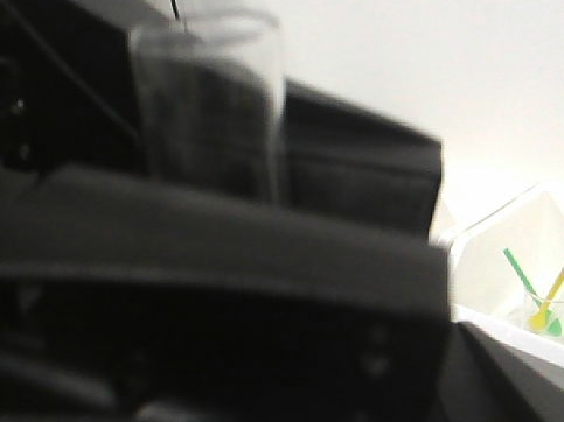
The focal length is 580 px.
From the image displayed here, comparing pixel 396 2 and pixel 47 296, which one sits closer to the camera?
pixel 47 296

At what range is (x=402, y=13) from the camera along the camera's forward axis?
0.731 metres

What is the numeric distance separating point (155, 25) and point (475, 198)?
66.4cm

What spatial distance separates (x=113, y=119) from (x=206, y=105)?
0.176ft

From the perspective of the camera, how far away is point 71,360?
0.193 feet

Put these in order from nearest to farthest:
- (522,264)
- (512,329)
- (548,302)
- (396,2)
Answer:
(512,329) → (548,302) → (522,264) → (396,2)

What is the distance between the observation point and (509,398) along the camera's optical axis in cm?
8.2

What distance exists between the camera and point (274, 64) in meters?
0.089

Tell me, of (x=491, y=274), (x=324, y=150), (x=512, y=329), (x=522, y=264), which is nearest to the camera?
(x=324, y=150)

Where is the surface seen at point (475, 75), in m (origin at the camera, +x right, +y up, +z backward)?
(0.229, 0.161, -0.689)

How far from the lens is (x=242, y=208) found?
0.065 metres

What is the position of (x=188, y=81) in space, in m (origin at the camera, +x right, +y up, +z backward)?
(-0.014, 0.019, -0.085)

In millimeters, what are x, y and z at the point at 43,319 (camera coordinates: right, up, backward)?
(-23, -10, -55)

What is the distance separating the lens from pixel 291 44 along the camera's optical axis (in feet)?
2.889

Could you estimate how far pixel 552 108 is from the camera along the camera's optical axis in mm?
638

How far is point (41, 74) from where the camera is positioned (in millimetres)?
131

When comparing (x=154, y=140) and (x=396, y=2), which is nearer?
(x=154, y=140)

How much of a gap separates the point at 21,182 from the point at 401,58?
68.2 cm

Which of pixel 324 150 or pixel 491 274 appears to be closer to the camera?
pixel 324 150

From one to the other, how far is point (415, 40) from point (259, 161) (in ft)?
2.272

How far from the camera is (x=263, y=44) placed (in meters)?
0.086

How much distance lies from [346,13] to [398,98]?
13.9 centimetres

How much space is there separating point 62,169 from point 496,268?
1.938 ft
